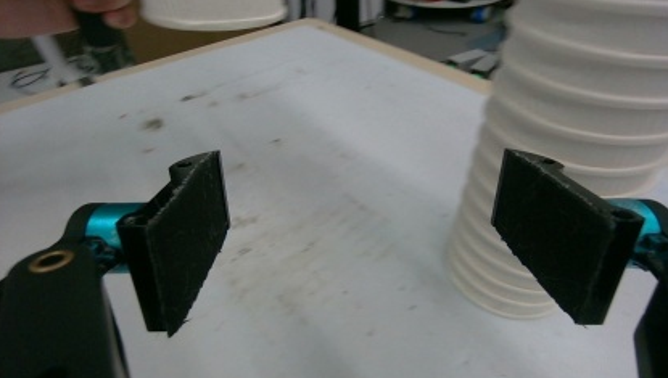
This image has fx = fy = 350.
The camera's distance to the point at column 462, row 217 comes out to 21.2 centimetres.
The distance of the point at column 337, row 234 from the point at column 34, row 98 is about 47.8 centimetres.
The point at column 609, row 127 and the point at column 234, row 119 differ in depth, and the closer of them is the point at column 609, row 127.
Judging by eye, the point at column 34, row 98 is 46.8 centimetres from the camera.
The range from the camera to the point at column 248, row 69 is 51.1 centimetres.
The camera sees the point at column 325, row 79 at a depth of 47.9 centimetres.
